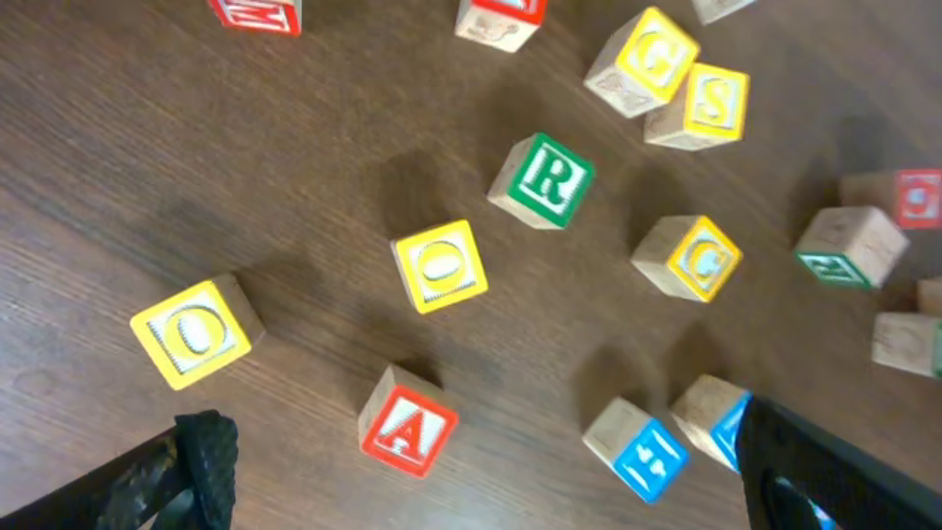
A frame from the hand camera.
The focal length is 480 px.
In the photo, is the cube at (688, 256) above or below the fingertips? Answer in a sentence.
In the photo, the cube at (688, 256) is above the fingertips.
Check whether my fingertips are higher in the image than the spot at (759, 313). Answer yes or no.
No.
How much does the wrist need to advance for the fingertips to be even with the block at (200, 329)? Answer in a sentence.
Measured along the approach axis, the fingertips are short of the block at (200, 329) by 7.2 cm.
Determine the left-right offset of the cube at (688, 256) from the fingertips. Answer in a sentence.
The TCP must translate sideways to align with the cube at (688, 256), by 9.9 cm to the right.
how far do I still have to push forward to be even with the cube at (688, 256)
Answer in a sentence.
Only counting the approach direction, the cube at (688, 256) is forward of the fingertip plane by 12.5 cm.
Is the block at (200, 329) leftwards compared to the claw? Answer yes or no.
yes
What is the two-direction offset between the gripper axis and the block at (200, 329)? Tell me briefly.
Move 9.6 cm to the left and 2.3 cm down.
